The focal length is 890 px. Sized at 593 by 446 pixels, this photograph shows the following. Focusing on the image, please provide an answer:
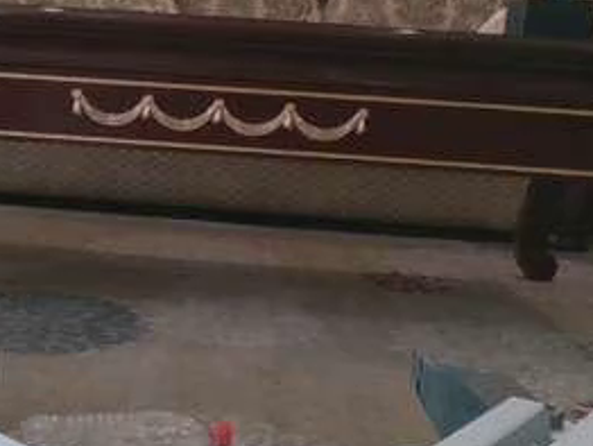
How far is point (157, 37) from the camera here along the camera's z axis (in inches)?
51.55

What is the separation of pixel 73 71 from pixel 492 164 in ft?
2.128

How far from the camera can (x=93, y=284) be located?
5.608 feet

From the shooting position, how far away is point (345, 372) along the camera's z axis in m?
1.352

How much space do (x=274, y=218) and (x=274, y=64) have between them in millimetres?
1257

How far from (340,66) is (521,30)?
0.376 m

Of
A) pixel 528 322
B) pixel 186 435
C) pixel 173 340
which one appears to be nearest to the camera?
pixel 186 435

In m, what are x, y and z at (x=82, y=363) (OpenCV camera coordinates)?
(-0.308, 0.202, 1.256)

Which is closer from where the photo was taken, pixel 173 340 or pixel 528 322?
pixel 173 340

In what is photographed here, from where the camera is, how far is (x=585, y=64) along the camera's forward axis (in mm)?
1365

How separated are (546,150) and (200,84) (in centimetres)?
53.2

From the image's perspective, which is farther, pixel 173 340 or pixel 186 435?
pixel 173 340

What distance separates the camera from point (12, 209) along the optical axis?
2.439 metres

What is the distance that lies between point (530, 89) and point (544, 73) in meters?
0.030

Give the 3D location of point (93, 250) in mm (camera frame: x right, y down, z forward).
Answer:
(-470, 63, 2021)

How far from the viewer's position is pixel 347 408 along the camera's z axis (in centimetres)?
120.3

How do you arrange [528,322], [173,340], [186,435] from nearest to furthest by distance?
[186,435]
[173,340]
[528,322]

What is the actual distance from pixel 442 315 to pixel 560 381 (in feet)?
1.164

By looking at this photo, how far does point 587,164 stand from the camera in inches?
54.80

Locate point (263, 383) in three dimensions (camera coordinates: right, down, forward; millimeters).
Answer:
(-49, 223, 1256)

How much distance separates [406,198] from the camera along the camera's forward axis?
8.383 ft

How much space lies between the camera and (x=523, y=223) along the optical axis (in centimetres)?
214.7
